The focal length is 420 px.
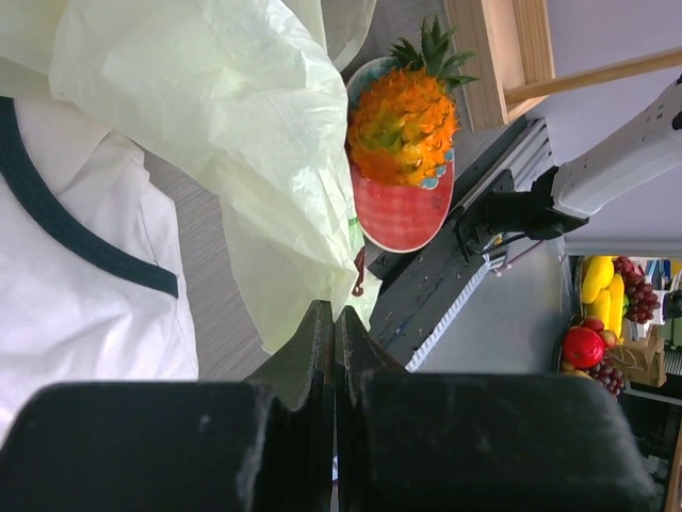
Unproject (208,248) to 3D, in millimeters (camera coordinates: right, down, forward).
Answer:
(-109, -8, 342)

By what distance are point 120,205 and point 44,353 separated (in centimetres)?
10.0

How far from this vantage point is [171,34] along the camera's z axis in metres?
0.158

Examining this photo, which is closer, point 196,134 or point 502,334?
point 196,134

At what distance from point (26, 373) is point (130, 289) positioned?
0.237ft

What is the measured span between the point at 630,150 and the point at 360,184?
0.274 metres

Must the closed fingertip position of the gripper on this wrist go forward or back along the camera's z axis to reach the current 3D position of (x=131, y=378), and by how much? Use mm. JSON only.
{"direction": "forward", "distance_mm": 123}

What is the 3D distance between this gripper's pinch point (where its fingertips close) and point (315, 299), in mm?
7

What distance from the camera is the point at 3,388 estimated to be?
0.231 metres

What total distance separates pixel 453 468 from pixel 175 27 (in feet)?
0.589

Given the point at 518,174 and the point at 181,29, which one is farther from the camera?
the point at 518,174

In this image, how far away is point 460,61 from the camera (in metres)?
0.451

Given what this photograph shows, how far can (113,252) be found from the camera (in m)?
0.264

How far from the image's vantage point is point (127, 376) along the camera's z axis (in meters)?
0.270

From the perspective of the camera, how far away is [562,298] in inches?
36.75

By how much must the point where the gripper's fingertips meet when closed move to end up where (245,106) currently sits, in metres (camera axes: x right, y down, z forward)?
(-0.033, -0.075, 0.008)

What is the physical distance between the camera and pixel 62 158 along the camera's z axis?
24.5 cm

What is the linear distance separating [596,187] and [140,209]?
0.476m

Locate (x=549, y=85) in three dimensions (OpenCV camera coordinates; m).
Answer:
(0.313, -0.260, 0.625)

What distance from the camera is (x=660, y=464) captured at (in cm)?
354.4

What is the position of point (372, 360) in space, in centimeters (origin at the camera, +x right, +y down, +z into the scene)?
(0.7, 2.2, 9.2)

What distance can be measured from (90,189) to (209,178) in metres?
0.144

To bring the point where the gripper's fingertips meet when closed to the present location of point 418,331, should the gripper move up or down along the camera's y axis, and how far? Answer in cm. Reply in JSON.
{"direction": "down", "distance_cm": 7.7}

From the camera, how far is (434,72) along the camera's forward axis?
0.415m

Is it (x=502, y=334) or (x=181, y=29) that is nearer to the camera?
(x=181, y=29)

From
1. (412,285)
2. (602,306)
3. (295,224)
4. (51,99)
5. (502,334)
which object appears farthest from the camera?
(602,306)

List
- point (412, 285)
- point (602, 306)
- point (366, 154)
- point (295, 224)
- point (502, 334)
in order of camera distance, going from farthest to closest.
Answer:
1. point (602, 306)
2. point (502, 334)
3. point (412, 285)
4. point (366, 154)
5. point (295, 224)
